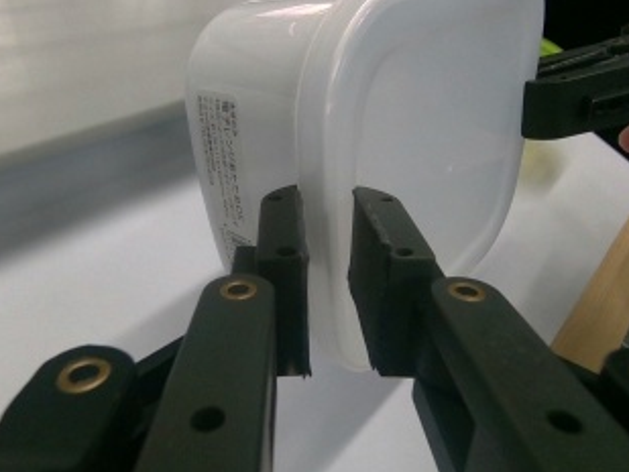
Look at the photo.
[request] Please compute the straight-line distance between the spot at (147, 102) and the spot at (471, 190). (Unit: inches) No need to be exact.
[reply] 7 inches.
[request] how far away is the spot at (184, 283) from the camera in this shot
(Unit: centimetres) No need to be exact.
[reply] 20 centimetres.
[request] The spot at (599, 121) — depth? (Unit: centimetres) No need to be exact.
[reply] 18 centimetres.
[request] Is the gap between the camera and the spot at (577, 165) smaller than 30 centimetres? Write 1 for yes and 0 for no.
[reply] 0
